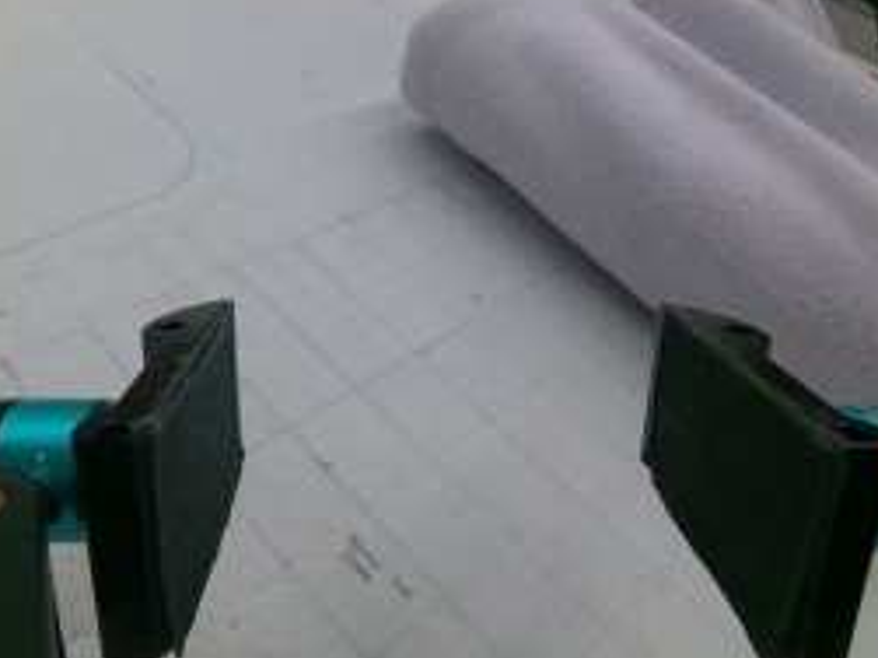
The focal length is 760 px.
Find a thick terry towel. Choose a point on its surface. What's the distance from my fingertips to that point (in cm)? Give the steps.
Where the fingertips would meet: pixel (436, 372), depth ≈ 11.4 cm
Thick terry towel: pixel (739, 173), depth ≈ 18.9 cm
Forward = object depth - fingertip depth = 18.9 - 11.4 = 7.5 cm
Right of the fingertips ≈ 8.2 cm
Down from the fingertips ≈ -4.5 cm
Straight-line distance = sqrt(forward^2 + right^2 + down^2) = sqrt(7.5^2 + 8.2^2 + (-4.5)^2) = 12.0 cm
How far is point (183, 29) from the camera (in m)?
0.280
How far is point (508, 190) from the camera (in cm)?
24.4
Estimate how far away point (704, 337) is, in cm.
9.3
